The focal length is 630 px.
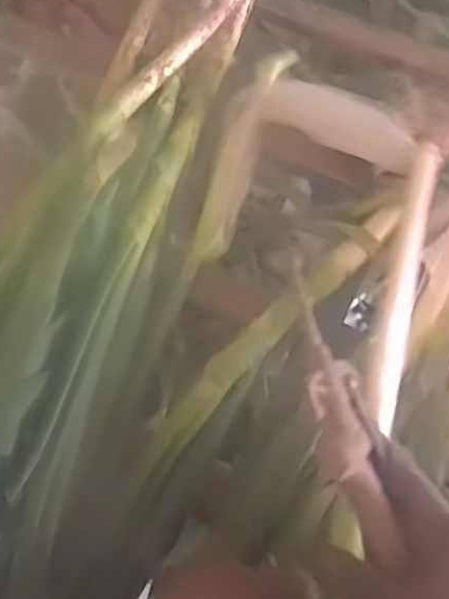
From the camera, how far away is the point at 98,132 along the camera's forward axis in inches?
21.18

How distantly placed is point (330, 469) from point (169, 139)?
33.1 centimetres

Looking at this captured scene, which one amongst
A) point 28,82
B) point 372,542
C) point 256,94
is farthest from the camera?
point 28,82

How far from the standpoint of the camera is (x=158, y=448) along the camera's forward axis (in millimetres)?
494

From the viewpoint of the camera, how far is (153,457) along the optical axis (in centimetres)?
49.1

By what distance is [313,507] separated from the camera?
49.1cm

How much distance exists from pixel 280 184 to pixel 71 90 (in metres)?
0.371

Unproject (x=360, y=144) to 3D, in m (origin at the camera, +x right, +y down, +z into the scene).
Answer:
(0.129, -0.151, 0.611)

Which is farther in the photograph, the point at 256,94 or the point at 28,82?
the point at 28,82

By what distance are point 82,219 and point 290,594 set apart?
0.971 feet

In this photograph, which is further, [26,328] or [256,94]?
[256,94]

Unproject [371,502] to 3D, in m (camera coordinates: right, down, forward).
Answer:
(0.078, 0.110, 0.381)

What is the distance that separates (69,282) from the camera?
0.496 meters

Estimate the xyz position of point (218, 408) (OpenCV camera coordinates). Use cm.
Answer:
(-0.8, 8.4, 51.4)

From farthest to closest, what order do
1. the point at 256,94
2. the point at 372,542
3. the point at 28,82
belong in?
the point at 28,82 > the point at 256,94 > the point at 372,542

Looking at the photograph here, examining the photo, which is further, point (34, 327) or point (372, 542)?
point (34, 327)

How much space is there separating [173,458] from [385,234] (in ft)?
0.885

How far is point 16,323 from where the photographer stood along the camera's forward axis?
476 mm

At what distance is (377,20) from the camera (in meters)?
0.871

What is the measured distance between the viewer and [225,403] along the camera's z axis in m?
0.520

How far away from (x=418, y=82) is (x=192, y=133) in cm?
23.8

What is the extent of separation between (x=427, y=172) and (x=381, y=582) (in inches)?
13.70

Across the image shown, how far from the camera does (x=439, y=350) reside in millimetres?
548
